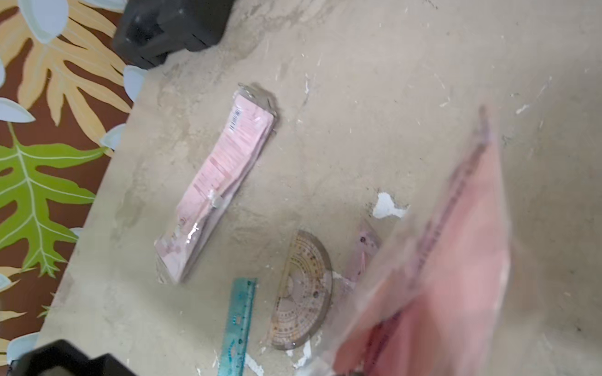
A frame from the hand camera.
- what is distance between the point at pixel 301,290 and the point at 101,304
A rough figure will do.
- 359 millimetres
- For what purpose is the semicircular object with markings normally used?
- It is normally used for measuring and drawing angles.
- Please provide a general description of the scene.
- Several stationery items lie on a pale, worn surface, including a teal ruler, a semicircular protractor and a long pink item in clear packaging. A blurry pink object in translucent plastic appears in the foreground. Brown fabric with a leaf pattern is visible on the left, along with black gripper parts at the edge.
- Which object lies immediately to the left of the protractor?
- The teal ruler
